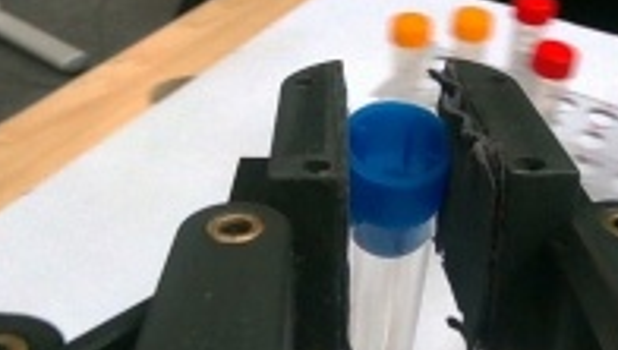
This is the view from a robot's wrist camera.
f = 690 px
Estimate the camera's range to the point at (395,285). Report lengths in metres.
0.103 metres
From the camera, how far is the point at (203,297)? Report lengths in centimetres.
6.2 centimetres
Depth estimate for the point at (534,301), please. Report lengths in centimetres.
7.9 centimetres
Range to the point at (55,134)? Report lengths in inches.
19.6 inches
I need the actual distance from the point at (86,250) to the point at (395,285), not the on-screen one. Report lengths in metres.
0.317 metres
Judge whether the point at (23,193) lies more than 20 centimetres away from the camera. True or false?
True
